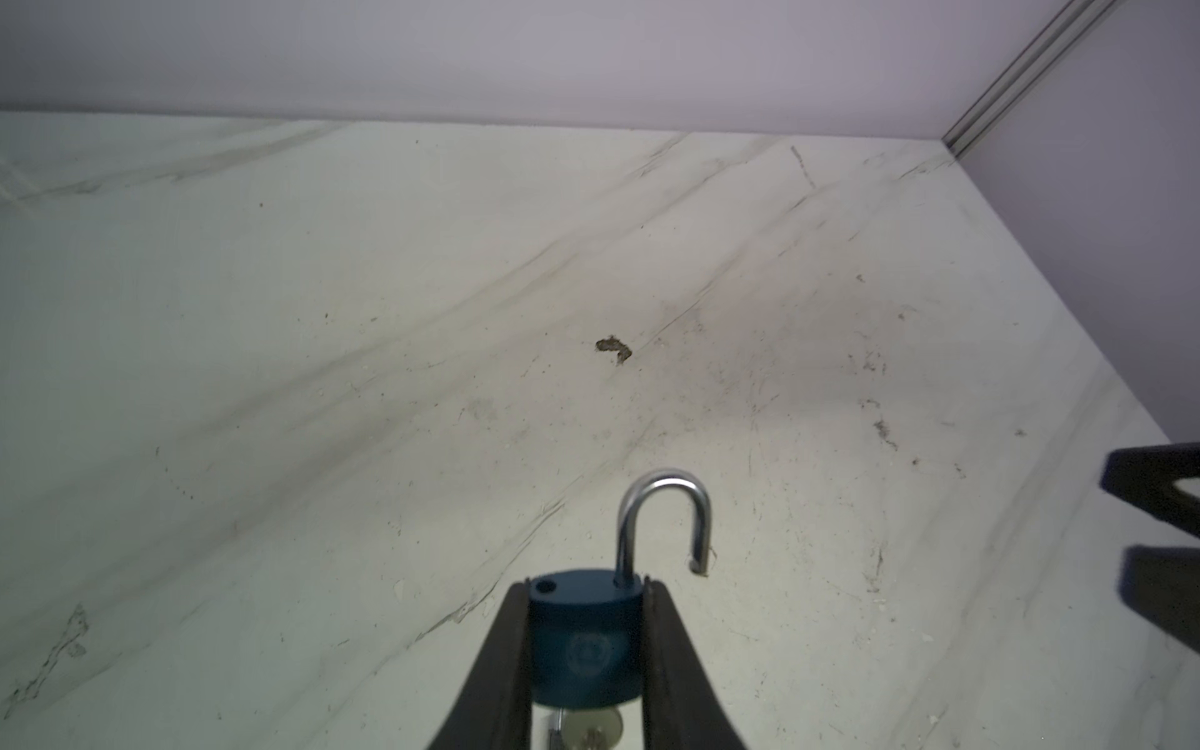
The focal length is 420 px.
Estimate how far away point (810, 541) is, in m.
0.324
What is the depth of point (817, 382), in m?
0.392
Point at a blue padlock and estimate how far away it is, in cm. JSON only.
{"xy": [585, 642], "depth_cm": 7.6}
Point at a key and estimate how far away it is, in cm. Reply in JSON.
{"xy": [585, 724], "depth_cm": 6.6}
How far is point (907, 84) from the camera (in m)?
0.558
